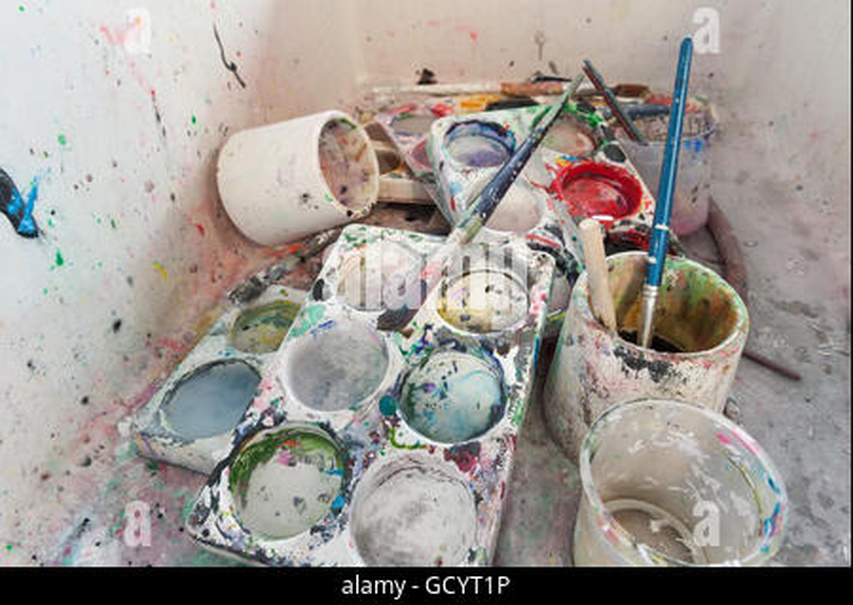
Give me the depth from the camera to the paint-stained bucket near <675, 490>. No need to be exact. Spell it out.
Four hundred forty-four millimetres
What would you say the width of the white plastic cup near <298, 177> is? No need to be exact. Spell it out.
Seventy-three millimetres
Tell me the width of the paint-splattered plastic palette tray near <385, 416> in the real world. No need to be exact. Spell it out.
One hundred thirty-seven millimetres
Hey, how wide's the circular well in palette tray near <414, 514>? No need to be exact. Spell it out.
Fifty-eight millimetres
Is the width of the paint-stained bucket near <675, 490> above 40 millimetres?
Yep
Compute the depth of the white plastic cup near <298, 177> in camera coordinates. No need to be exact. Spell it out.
Five hundred sixty millimetres
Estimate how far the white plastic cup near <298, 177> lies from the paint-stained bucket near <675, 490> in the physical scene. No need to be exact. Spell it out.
Two hundred eighty-eight millimetres
